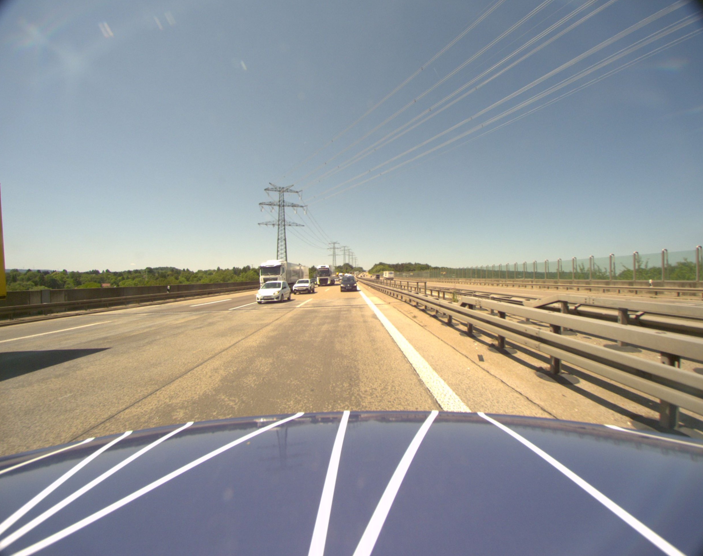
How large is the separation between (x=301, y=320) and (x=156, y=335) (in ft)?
15.4

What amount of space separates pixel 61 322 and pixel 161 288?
33.8 ft

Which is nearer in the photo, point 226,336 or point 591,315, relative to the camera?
point 591,315

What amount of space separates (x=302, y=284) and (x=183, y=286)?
11436 millimetres

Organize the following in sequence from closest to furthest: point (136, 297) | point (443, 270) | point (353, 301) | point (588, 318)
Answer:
point (588, 318), point (353, 301), point (136, 297), point (443, 270)

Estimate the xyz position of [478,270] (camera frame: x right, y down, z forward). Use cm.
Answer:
(2428, -152, 5039)

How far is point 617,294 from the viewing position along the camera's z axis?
22.5 meters

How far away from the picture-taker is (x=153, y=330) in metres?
8.99

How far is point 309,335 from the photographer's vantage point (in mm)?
7417

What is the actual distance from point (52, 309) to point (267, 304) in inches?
412

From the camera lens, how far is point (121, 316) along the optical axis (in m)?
13.4

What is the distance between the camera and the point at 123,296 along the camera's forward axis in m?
18.4

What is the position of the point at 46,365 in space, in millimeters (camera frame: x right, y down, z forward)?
(-6634, 1884, 5539)

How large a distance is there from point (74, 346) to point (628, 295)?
33.5 metres

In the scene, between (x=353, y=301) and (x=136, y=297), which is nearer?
(x=353, y=301)

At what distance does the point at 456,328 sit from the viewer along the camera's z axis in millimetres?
7657

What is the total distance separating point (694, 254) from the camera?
18857 mm

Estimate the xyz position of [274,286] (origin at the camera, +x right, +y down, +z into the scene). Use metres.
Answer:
(-5.72, 0.63, 19.25)

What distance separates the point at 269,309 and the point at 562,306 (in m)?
12.3

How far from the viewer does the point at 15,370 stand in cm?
524

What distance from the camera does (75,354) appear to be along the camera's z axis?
629 cm

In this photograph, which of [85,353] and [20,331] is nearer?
[85,353]

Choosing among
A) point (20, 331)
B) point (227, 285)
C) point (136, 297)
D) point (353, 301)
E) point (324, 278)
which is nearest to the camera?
point (20, 331)
